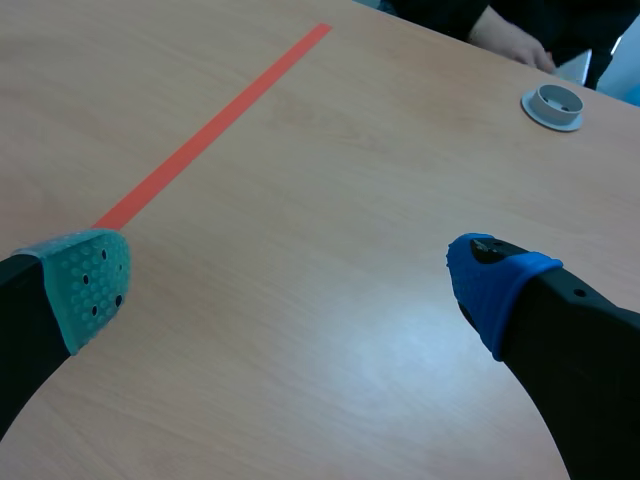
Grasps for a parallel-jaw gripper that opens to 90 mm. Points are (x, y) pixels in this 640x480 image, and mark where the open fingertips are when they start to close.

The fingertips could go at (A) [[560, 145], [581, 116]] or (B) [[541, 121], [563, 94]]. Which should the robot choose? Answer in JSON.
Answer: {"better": "B", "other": "slips"}

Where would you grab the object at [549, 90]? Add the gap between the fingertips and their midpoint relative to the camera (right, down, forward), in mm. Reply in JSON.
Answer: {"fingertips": [[523, 92], [582, 123]], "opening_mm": 82, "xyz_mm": [290, -167, 496]}

